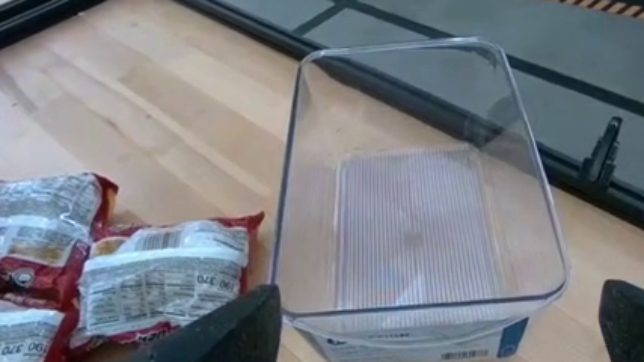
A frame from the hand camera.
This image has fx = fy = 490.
What's the straight-line gap from fingertip to the red Maruchan packet at (30, 222)? Report lengths in millimeters. No need to be exact. 388 mm.
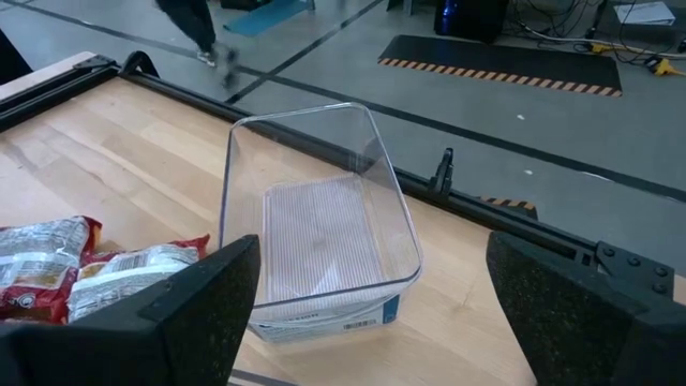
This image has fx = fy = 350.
What's the straight-line gap from fingertip to the red Maruchan packet at (44, 247)? Report lengths in millimeters. No need to be exact. 407 mm.
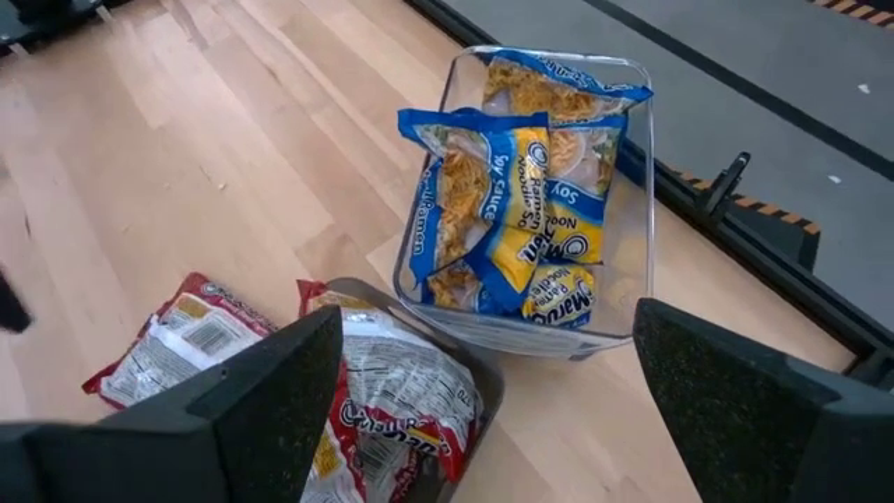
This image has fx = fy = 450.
What's the straight-line gap from fingertip to the red Maruchan packet at (411, 405)? Report lengths in millimeters. No need to be exact. 163 mm.
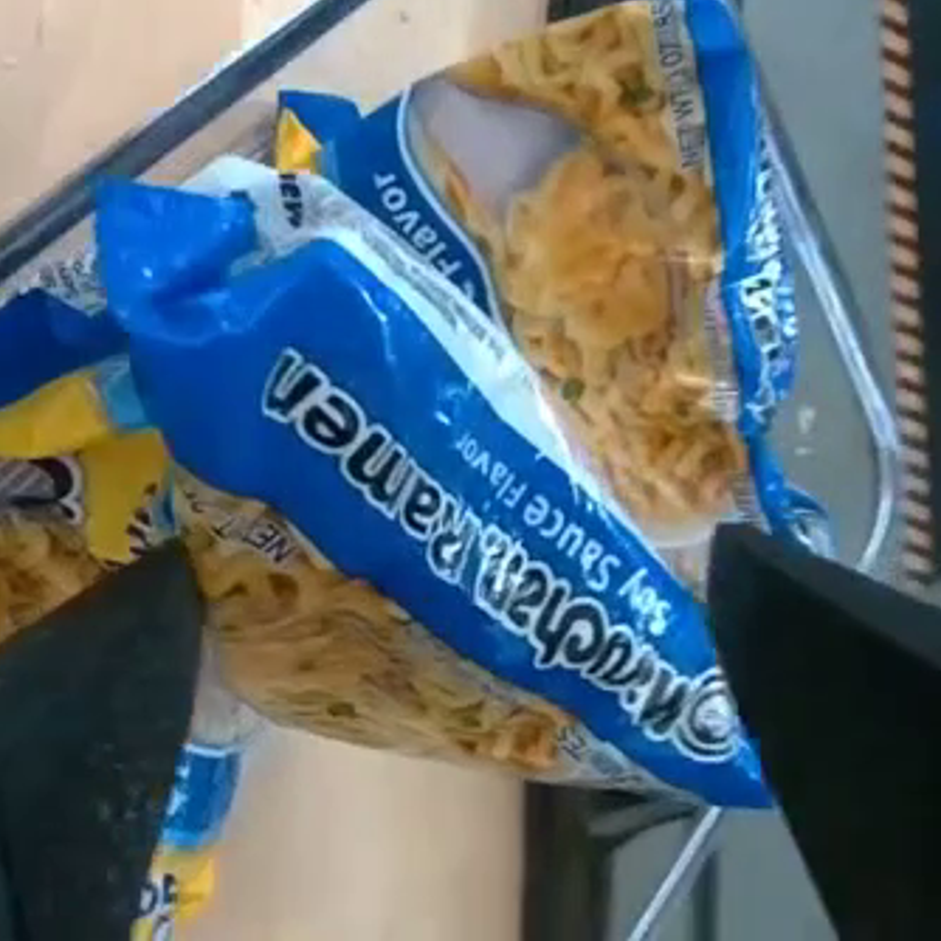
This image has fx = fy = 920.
What's the straight-line gap from fingertip to the blue packet at (452, 615)? Report lengths in millimeters. No need to be exact. 13 mm.
